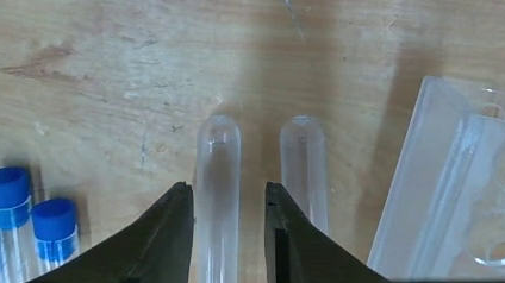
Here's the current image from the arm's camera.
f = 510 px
The estimated depth of the blue cap seen at 55,215 from the camera is 0.158 meters.
A gripper closing on the blue cap seen at 55,215 needs an opening of about 0.013 meters.
